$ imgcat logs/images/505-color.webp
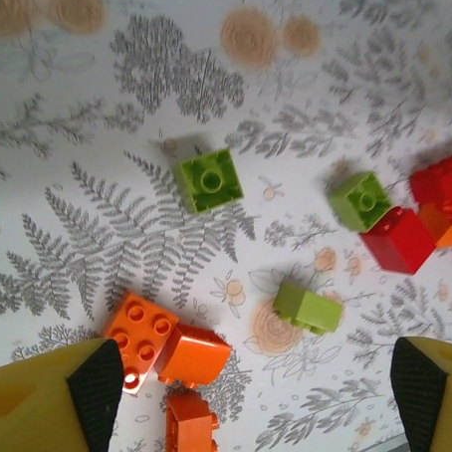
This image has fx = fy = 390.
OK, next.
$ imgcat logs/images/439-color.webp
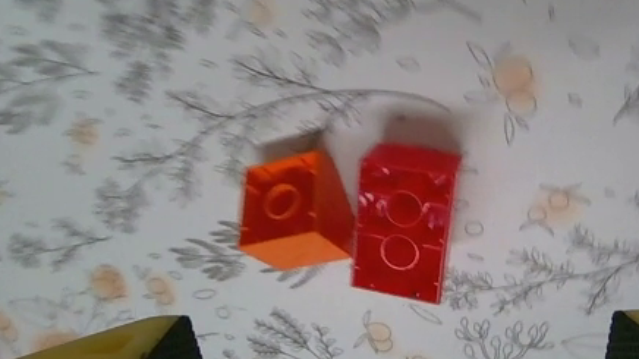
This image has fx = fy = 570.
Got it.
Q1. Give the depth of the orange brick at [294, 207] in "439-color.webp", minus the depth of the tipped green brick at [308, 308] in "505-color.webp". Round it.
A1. -0.04 m

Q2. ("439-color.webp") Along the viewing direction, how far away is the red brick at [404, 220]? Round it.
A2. 0.19 m

